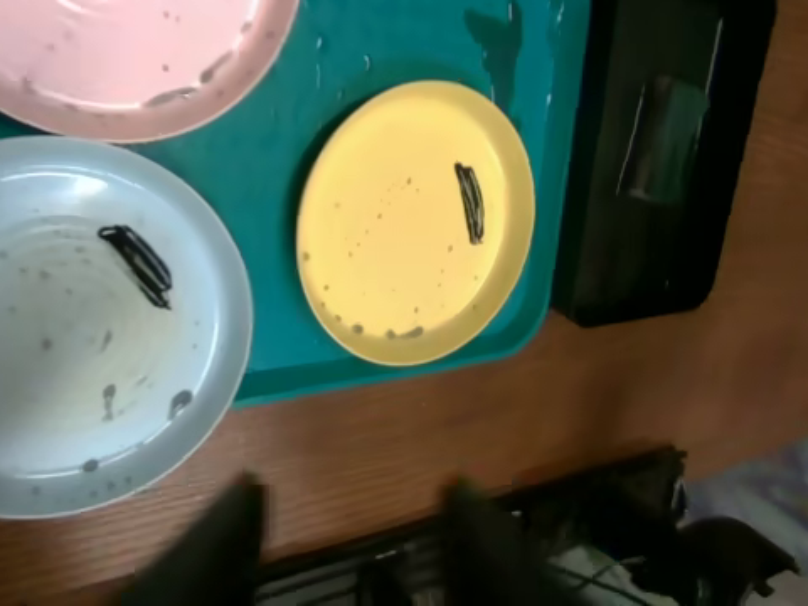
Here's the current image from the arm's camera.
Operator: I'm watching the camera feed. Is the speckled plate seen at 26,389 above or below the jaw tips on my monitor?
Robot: The speckled plate seen at 26,389 appears above the jaw tips in the 2D image.
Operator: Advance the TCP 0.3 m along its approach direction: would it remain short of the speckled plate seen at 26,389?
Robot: no
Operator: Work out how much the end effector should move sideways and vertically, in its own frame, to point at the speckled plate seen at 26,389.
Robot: The alignment correction needed for the speckled plate seen at 26,389 in gripper coordinates is 0.163 m left and 0.086 m down.
